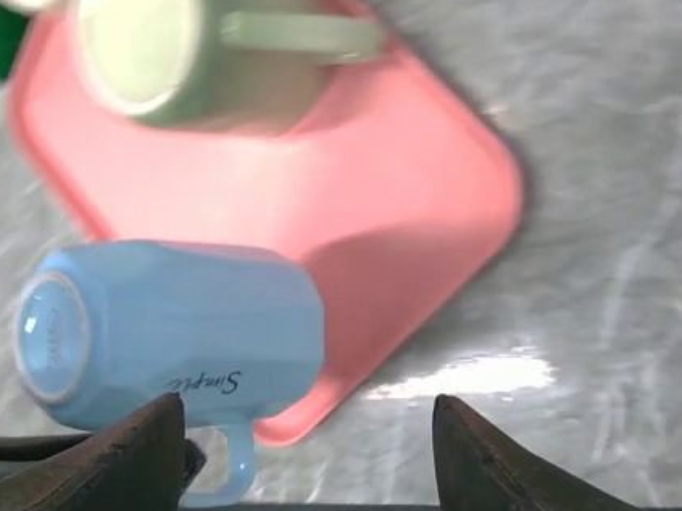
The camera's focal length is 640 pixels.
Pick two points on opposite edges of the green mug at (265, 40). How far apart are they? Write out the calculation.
Actual size ≈ 13.4 cm
Opposite edges: (75, 33), (383, 45)
Apparent size = √((383 − 75)² + (45 − 33)²) = 308 px
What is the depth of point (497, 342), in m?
0.308
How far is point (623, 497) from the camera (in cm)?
29.5
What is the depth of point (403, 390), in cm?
34.0
